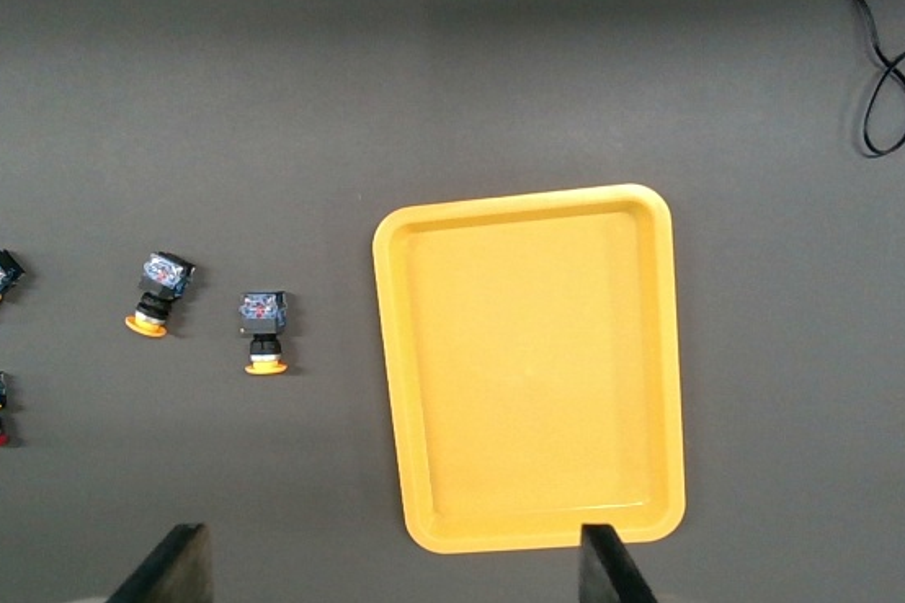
Tell me how wide the tray is.
Answer: Approx. 26.4 cm.
